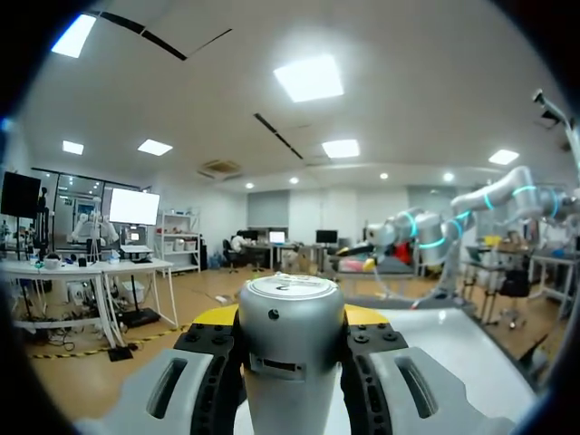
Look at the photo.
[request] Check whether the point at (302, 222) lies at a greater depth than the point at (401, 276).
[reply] yes
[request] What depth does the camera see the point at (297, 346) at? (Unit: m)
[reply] 0.07
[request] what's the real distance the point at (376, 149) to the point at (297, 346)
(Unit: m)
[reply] 3.70
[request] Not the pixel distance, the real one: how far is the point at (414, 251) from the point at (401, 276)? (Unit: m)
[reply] 3.22
